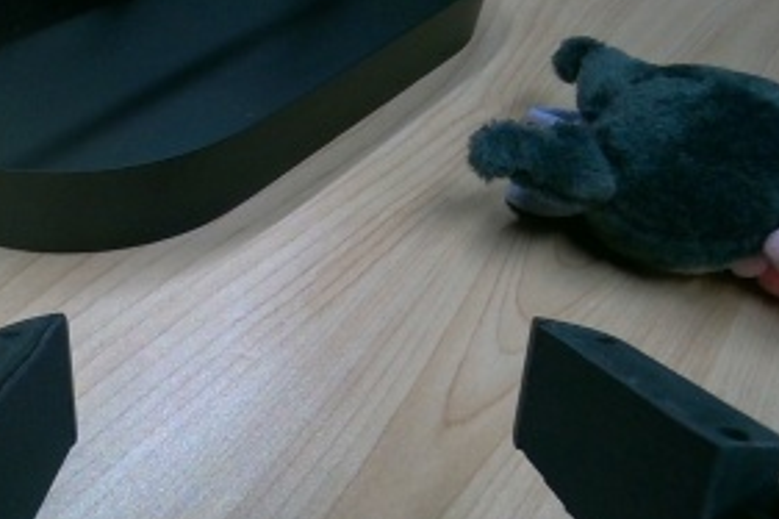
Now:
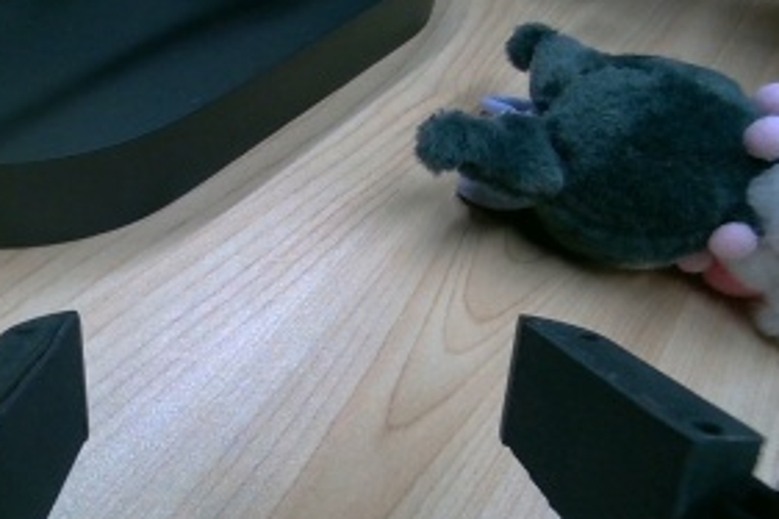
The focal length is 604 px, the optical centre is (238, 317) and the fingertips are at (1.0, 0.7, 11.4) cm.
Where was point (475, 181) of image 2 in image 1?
[526, 188]
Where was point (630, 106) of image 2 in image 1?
[682, 114]
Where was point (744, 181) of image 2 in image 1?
out of view
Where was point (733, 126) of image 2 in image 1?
out of view
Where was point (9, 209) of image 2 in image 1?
[82, 215]
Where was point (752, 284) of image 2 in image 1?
out of view
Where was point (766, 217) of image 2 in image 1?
out of view
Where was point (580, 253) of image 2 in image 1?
[632, 258]
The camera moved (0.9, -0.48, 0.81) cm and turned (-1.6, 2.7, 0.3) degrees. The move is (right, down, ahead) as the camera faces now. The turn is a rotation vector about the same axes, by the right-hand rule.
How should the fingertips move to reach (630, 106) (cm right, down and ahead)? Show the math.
Same point in image 1: (682, 114)
Lens distortion: small
Without the rotation = (682, 114) rotated by (1.6, -2.7, -0.3) degrees = (643, 100)
Parallax in x = 643 − 630 = 13 px
Pixels from centre = 643 − 238 = 405 px
Depth = (focal length × move right − pixels from centre × move ahead) ÷ parallax = (604 × 0.9 − 405 × 0.81) ÷ 13 = (543.6 − 328.05) ÷ 13 = 215.55 ÷ 13 = 16.6 cm
Right of the camera = (x − centre x) × depth ÷ focal length = (630 − 238) × 16.6 ÷ 604 = 10.8 cm
Down from the camera = (y − centre y) × depth ÷ focal length = (106 − 317) × 16.6 ÷ 604 = -5.8 cm
Offset = (right, down, depth) − fingertips = (10.8, -5.8, 16.6) − (1.0, 0.7, 11.4) = (9.8, -6.5, 5.2) cm
Between the fingers? no
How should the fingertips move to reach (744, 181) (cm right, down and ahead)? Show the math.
Same point in image 1: out of view, so can't triangulate
Estimated depth ≈ 15.8 cm
Right of the camera ≈ 13.4 cm
Down from the camera ≈ -3.6 cm
Offset = (right, down, depth) − fingertips = (13.4, -3.6, 15.8) − (1.0, 0.7, 11.4) = (12.4, -4.3, 4.4) cm
Between the fingers? no
